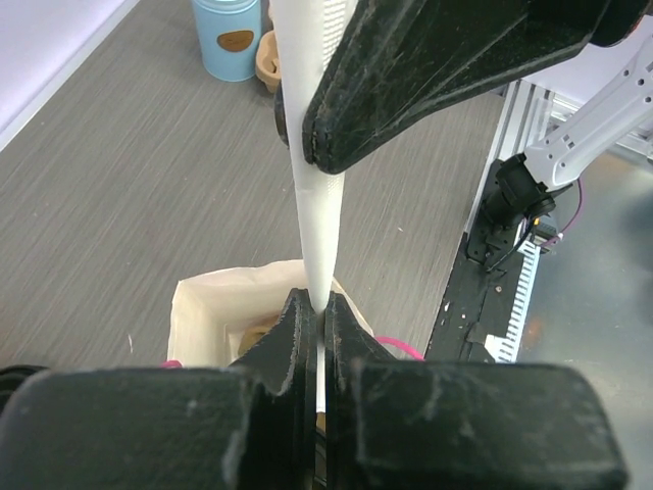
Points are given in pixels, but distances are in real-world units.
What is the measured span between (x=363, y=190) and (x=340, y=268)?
5.57 inches

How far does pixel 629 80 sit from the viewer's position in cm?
39.3

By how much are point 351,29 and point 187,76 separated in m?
0.720

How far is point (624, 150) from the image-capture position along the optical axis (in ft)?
2.467

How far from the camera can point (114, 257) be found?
0.564m

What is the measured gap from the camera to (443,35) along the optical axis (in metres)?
0.077

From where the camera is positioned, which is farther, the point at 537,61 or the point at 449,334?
the point at 449,334

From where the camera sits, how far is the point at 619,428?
563mm

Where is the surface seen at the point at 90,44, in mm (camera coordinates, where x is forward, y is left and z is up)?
(694, 415, 355)

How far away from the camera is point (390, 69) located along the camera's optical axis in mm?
70

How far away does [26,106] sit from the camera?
633 mm

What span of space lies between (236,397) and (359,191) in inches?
24.82

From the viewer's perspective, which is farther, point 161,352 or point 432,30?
point 161,352

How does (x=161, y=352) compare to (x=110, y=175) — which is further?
(x=110, y=175)

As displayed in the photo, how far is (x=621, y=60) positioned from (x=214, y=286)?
0.775 m

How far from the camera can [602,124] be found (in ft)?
1.403

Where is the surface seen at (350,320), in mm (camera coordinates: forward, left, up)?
(109, -6, -20)
